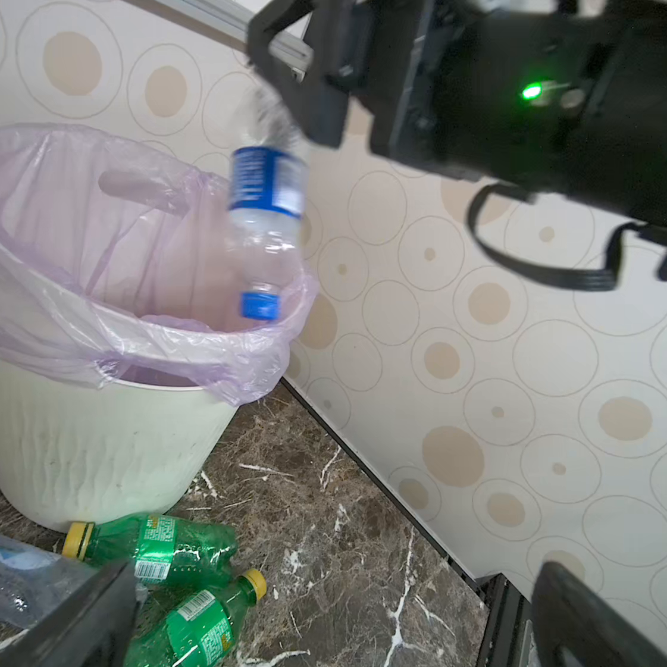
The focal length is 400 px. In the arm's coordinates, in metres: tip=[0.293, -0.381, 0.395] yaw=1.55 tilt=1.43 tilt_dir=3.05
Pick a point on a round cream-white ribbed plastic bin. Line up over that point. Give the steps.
Round cream-white ribbed plastic bin: pixel (94, 454)
Spot straight below the gripper: below the image
Offset right in the image: about -0.098 m
Offset up in the image: about 0.177 m
Image right, in the arm's axes = (cos(yaw), sin(yaw)) = (cos(1.55), sin(1.55)) = (0.021, 1.000)
Image up, in the arm's axes = (-sin(yaw), cos(yaw)) = (-1.000, 0.021)
Move = offset right * image right + offset up * image up = -0.098 * (0.021, 1.000) + 0.177 * (-1.000, 0.021) = (-0.179, -0.094) m
Target = tip + move = (0.293, -0.381) + (-0.179, -0.094) = (0.114, -0.475) m
Length of the move = sqrt((-0.179)^2 + (-0.094)^2) = 0.202 m
Lined up already (within 0.02 m)? 0.202 >= 0.02, so no
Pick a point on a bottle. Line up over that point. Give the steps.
Bottle: pixel (178, 653)
Spot straight below the gripper: below the image
Offset right in the image: about 0.023 m
Offset up in the image: about 0.094 m
Image right, in the arm's axes = (cos(yaw), sin(yaw)) = (cos(1.55), sin(1.55)) = (0.021, 1.000)
Image up, in the arm's axes = (-sin(yaw), cos(yaw)) = (-1.000, 0.021)
Move = offset right * image right + offset up * image up = 0.023 * (0.021, 1.000) + 0.094 * (-1.000, 0.021) = (-0.094, 0.025) m
Target = tip + move = (0.293, -0.381) + (-0.094, 0.025) = (0.199, -0.356) m
Length of the move = sqrt((-0.094)^2 + 0.025^2) = 0.097 m
Lined up already (within 0.02 m)? 0.097 >= 0.02, so no
